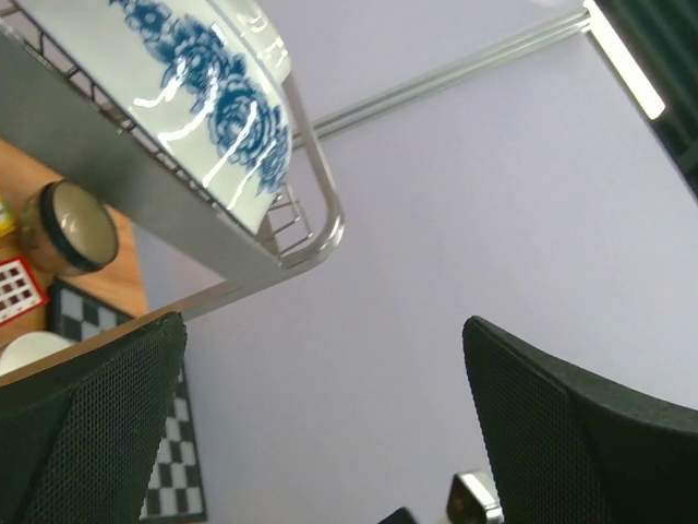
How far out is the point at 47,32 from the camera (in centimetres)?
11.4

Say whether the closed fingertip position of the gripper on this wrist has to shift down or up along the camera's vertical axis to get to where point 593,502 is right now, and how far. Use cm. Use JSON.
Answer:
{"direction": "down", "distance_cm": 1.9}

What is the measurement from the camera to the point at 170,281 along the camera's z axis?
90.5 cm

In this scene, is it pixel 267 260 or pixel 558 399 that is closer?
pixel 558 399

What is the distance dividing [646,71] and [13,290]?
2.875 m

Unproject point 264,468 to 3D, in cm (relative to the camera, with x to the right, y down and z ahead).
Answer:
(-14.2, 34.5, 77.4)

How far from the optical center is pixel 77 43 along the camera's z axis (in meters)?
0.117

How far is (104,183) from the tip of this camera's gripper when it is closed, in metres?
0.099

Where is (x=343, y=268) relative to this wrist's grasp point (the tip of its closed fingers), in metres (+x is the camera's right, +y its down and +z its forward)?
(-0.003, -0.009, 0.703)

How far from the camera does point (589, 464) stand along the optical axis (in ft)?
0.260

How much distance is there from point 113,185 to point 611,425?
0.172m

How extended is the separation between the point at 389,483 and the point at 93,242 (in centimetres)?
56.4

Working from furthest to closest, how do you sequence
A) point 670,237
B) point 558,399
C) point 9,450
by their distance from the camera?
1. point 670,237
2. point 558,399
3. point 9,450

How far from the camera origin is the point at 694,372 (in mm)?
713

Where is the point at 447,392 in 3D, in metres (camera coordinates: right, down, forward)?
(0.157, 0.209, 0.762)

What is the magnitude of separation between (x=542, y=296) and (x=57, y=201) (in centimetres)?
72.3

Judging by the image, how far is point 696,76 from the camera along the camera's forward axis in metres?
2.163

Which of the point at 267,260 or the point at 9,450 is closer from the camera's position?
the point at 9,450

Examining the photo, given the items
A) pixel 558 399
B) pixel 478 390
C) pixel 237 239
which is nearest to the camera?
pixel 558 399

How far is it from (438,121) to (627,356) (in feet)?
1.678

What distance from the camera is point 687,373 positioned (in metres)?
0.714

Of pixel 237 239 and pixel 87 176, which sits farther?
pixel 237 239

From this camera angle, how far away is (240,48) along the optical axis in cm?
14.5

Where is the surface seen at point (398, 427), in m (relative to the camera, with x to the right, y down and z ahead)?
(0.079, 0.265, 0.758)

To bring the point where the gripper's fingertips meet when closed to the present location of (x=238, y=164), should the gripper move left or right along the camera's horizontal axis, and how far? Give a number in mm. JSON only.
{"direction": "left", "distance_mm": 26}

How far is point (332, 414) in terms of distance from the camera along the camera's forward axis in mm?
782

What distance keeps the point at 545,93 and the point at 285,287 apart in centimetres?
59.7
